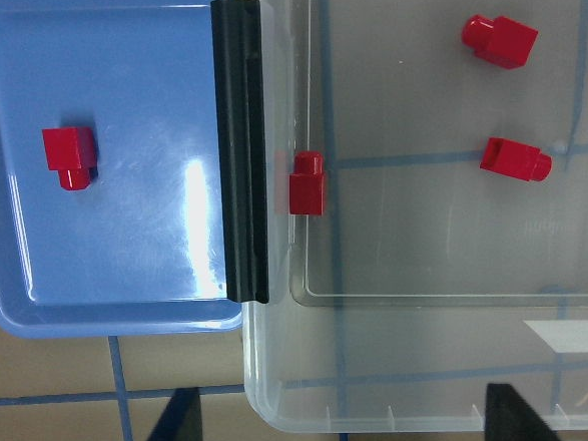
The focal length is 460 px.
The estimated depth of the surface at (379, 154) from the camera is 45.3 cm.
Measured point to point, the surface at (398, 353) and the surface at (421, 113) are 25.2 cm apart.
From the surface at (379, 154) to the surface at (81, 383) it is 40.1 cm.
